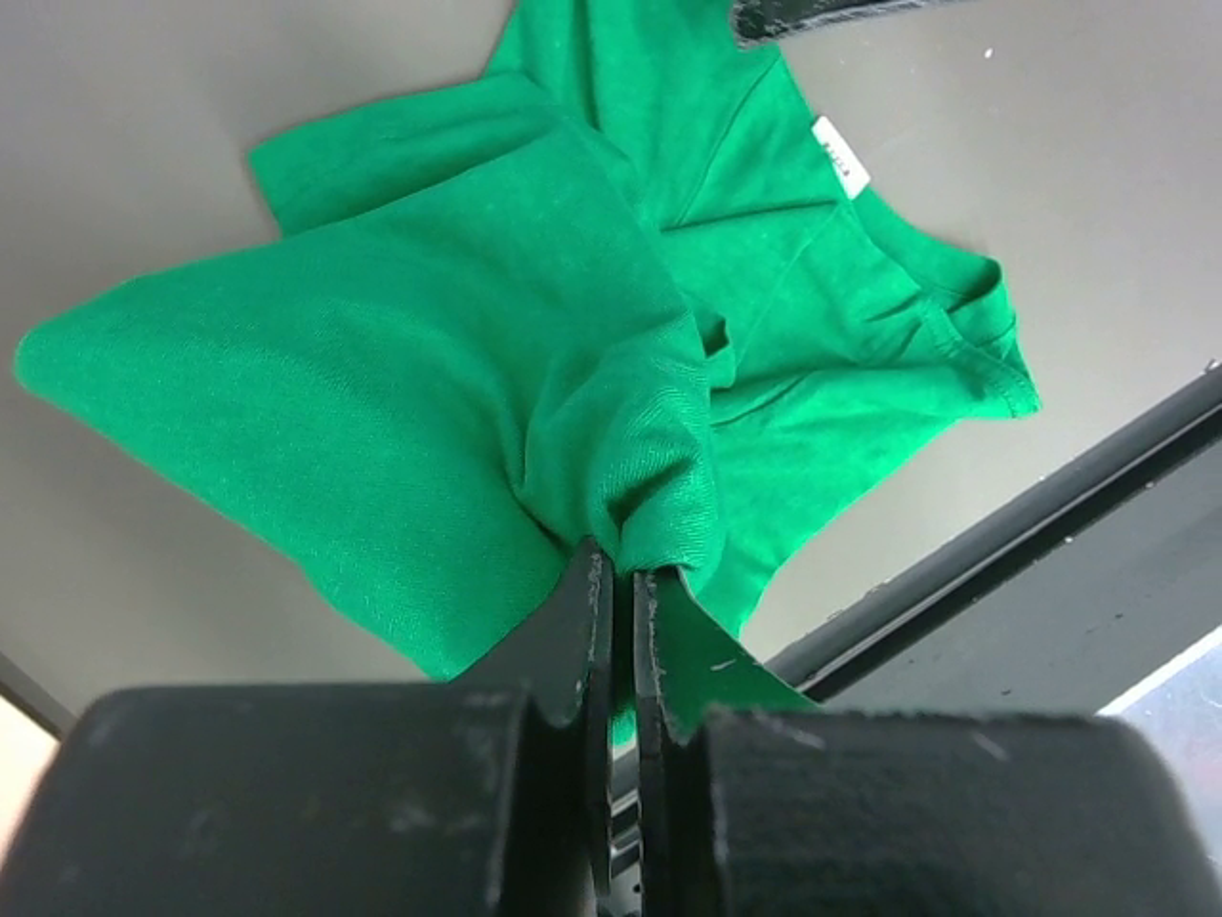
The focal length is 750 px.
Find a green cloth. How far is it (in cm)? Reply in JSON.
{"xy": [579, 295], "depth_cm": 21.7}
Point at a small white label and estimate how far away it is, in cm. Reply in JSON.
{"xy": [850, 170], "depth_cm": 28.6}
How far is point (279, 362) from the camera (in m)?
0.190
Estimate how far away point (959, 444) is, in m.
0.346
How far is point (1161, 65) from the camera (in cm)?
31.4
